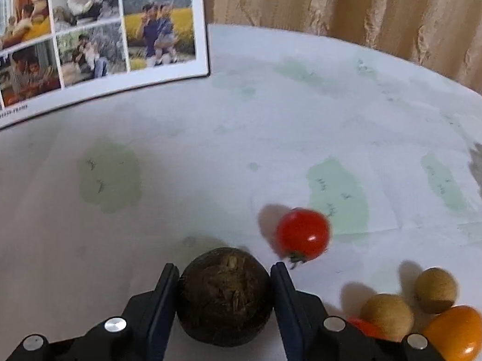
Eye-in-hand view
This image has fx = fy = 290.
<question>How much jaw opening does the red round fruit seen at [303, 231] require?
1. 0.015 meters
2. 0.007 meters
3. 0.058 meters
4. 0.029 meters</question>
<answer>4</answer>
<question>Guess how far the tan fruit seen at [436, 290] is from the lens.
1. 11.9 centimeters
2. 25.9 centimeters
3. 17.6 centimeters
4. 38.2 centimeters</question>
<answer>1</answer>
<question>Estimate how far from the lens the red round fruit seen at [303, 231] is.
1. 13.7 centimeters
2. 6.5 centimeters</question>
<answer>1</answer>
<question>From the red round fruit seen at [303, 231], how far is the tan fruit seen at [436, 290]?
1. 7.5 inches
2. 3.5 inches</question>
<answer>2</answer>
